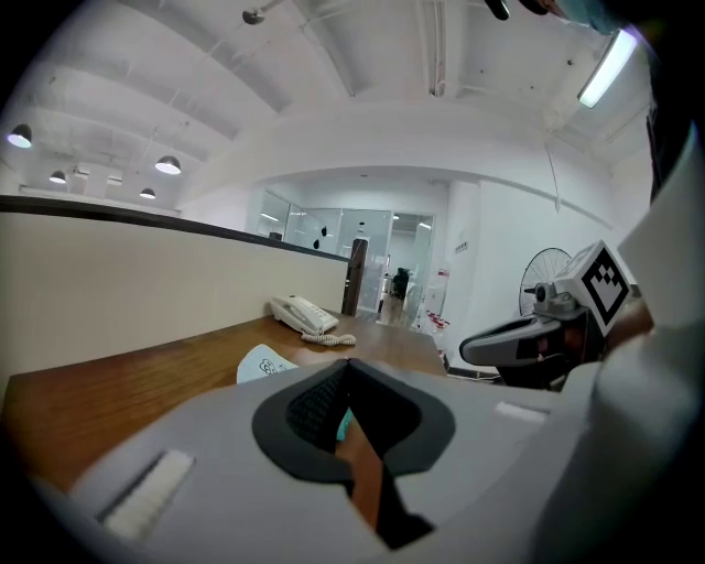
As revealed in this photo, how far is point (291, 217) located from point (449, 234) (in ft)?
12.520

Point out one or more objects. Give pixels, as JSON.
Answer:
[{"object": "pouch", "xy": [263, 362]}]

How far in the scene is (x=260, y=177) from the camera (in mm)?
2445

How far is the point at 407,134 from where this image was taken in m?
1.599

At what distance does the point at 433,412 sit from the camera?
0.044m

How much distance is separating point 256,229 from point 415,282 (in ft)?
12.395

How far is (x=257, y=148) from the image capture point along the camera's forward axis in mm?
2472

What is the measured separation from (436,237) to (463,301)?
203.7 cm

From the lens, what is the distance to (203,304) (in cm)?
34.4

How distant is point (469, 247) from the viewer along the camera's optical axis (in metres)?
1.705

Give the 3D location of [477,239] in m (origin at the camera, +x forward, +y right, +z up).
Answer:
(1.502, 1.390, 0.435)

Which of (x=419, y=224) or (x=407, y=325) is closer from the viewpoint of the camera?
(x=407, y=325)

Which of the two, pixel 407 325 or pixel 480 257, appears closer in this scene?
pixel 480 257

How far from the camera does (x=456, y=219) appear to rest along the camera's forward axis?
2.416 m

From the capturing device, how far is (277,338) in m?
0.431

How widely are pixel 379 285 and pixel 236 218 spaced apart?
3.346 meters

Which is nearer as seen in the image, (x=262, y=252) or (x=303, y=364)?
(x=303, y=364)

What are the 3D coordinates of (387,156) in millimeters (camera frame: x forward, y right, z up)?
(1706, 466, 1482)
